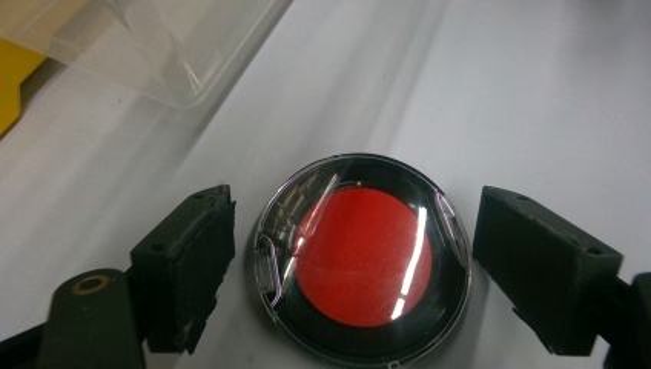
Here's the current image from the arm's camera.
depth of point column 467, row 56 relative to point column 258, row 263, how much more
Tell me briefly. 4.4 cm.
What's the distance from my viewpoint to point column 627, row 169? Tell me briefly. Roughly 11.8 cm from the viewpoint.
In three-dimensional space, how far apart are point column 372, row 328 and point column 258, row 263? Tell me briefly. Around 3.6 cm.
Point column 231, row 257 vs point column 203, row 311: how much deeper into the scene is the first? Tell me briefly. 2.9 cm farther.
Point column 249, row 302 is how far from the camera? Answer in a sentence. I'd estimate 10.0 cm.
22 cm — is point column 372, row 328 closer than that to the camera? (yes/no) Yes
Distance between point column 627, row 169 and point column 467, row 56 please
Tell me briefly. Looks like 7.2 cm.
